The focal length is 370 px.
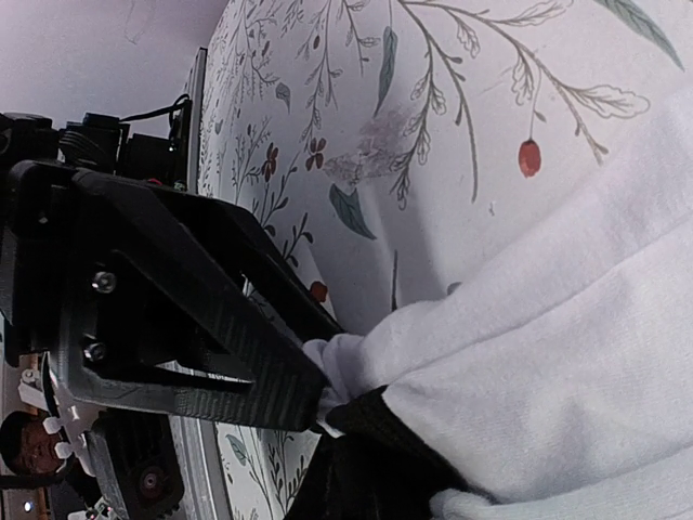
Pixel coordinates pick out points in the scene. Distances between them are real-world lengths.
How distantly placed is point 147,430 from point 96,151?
335 millimetres

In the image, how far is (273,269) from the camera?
0.11 meters

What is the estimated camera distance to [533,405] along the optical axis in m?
0.06

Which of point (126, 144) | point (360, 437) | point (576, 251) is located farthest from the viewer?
point (126, 144)

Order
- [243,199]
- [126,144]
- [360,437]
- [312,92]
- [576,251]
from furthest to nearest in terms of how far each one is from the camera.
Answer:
[126,144]
[243,199]
[312,92]
[360,437]
[576,251]

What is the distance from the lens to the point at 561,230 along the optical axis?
62mm

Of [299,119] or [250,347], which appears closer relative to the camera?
[250,347]

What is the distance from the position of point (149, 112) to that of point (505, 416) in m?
0.69

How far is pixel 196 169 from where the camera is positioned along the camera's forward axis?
333mm

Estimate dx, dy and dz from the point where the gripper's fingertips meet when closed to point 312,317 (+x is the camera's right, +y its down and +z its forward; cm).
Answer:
(-1.2, -3.5, 1.1)

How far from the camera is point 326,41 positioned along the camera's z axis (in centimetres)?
14.7

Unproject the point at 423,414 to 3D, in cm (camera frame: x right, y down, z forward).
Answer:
(1.7, 3.5, 7.6)

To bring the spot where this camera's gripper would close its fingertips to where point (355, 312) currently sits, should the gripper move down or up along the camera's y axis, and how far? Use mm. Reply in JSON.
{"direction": "up", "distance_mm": 35}

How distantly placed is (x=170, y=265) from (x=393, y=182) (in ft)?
0.21

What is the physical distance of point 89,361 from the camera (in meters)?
0.09

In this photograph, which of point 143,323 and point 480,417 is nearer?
point 480,417

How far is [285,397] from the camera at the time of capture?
83 mm

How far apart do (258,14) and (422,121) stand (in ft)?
0.78

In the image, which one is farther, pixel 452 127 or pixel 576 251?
pixel 452 127

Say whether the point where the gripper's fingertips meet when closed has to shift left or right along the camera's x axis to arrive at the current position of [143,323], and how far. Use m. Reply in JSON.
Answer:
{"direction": "left", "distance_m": 0.063}

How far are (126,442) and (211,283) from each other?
0.09 meters

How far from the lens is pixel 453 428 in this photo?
72 millimetres

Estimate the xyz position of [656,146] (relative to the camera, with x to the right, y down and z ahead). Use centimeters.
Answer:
(5.4, -1.9, 4.7)

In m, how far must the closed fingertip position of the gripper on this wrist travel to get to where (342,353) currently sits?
0.03

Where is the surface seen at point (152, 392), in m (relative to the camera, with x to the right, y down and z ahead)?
(-0.054, 0.037, 0.086)

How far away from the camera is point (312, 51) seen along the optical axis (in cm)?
15.7
